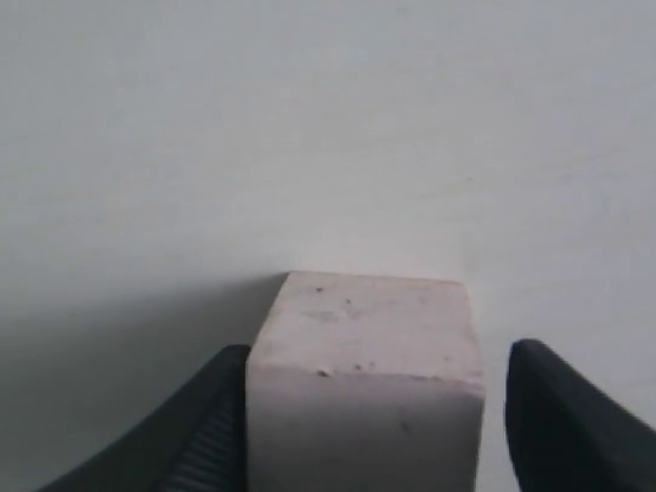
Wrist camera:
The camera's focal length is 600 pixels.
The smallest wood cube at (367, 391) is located 0.9 in from the end effector's fingertips.
